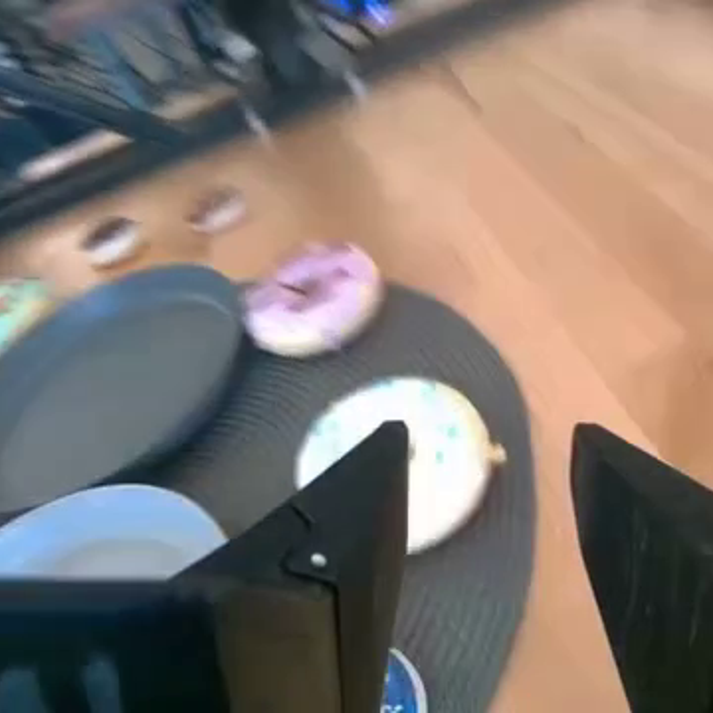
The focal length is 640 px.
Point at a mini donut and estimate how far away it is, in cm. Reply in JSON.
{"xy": [313, 304], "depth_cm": 35.3}
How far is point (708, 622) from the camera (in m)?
0.065
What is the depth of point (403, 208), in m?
0.458
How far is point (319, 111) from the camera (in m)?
0.637
